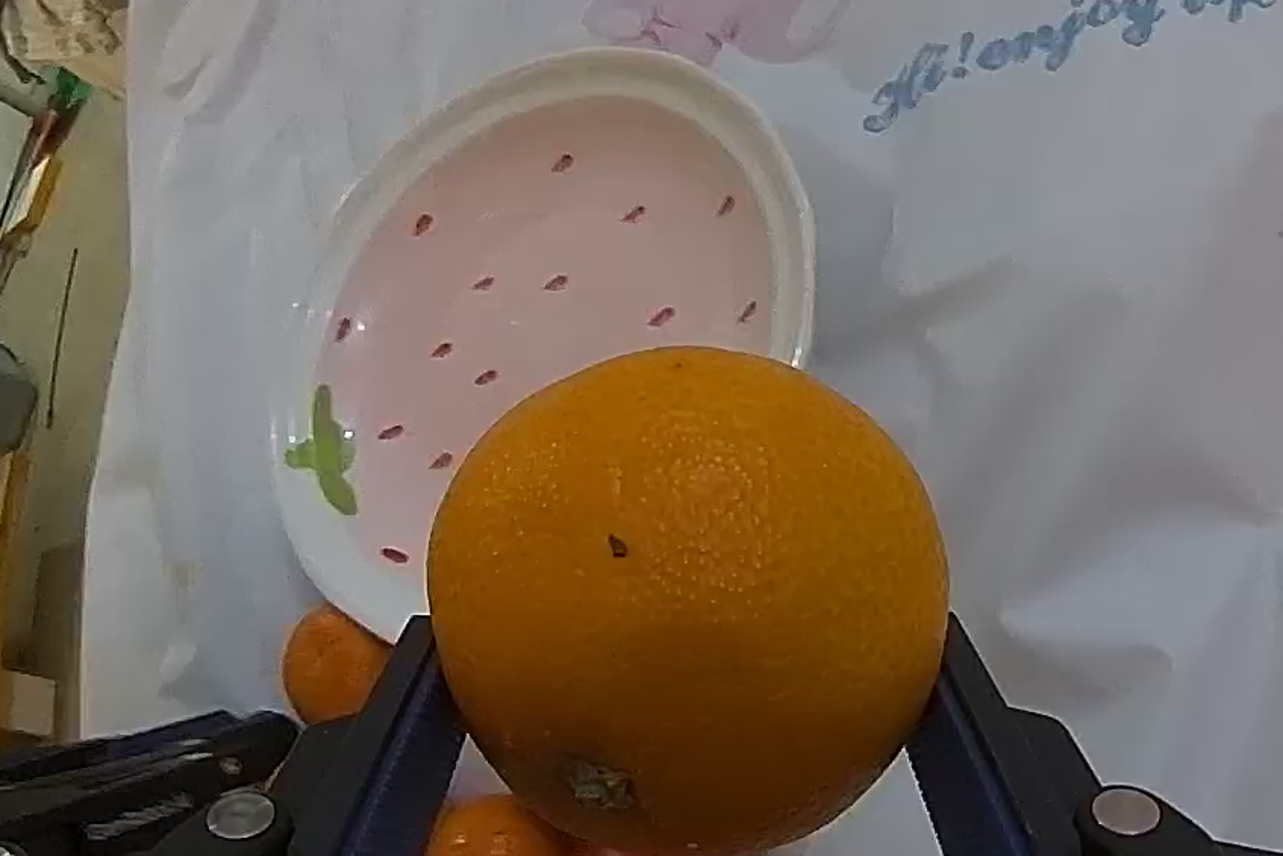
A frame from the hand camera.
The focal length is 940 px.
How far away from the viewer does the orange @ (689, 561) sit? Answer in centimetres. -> around 9.6 centimetres
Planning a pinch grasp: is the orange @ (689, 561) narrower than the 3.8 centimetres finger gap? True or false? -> false
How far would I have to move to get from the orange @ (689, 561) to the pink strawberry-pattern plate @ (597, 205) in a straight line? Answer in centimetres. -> around 23.0 centimetres
